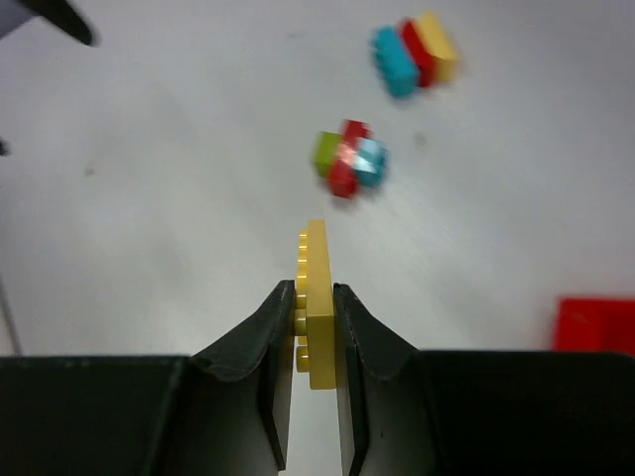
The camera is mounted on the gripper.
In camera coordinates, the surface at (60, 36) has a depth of 50.8 centimetres.
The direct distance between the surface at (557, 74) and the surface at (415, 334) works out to 27.7 centimetres.
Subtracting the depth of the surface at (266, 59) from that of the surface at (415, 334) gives -11.4 centimetres.
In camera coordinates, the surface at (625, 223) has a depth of 31.2 centimetres.
